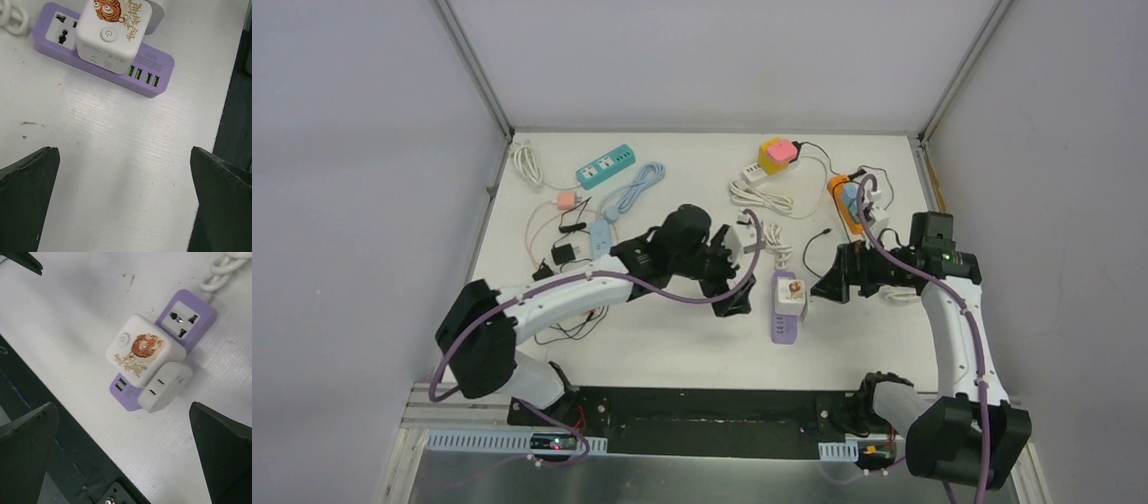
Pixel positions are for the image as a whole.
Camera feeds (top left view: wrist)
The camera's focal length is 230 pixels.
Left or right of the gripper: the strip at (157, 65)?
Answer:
right
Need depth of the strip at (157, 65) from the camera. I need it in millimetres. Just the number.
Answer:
284
